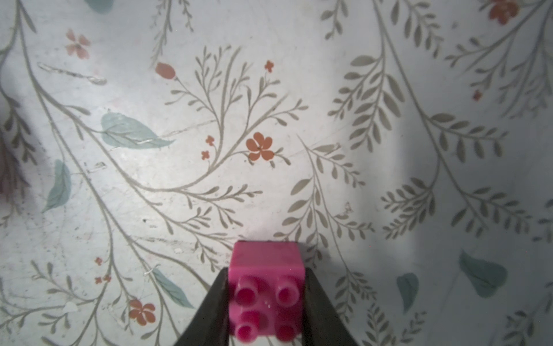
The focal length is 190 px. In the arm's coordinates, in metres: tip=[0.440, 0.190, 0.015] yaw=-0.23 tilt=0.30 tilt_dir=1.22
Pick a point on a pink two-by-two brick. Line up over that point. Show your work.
Pink two-by-two brick: pixel (266, 287)
Spot straight below the gripper: (269, 280)
Gap right in the picture ≈ -0.001 m
Gap up in the picture ≈ 0.008 m (as if seen from straight overhead; perspective puts the point's pixel below the landing spot)
Picture right, in the arm's axes = (cos(yaw), sin(yaw)) = (cos(-0.23), sin(-0.23)) = (0.974, -0.228)
Picture up, in the arm's axes = (-sin(yaw), cos(yaw)) = (0.228, 0.974)
Move = gap right × picture right + gap up × picture up = -0.001 × (0.974, -0.228) + 0.008 × (0.228, 0.974) = (0.001, 0.008) m
Goal = tip + move = (0.440, 0.190) + (0.001, 0.008) = (0.441, 0.198) m
Length of the move = √(0.001² + 0.008²) = 0.008 m
Lined up already (within 0.02 m)? 0.008 < 0.02, so yes
